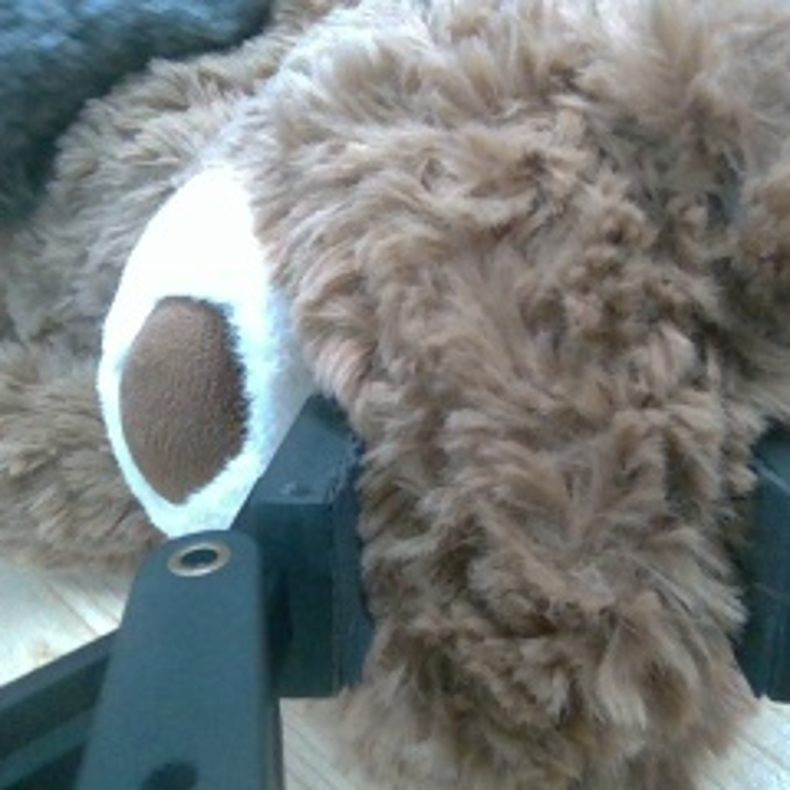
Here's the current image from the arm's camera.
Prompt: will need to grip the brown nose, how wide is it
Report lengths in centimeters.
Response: 1.7cm

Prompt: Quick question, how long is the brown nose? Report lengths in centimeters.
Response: 2.9cm

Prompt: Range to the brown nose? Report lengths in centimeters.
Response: 9.4cm

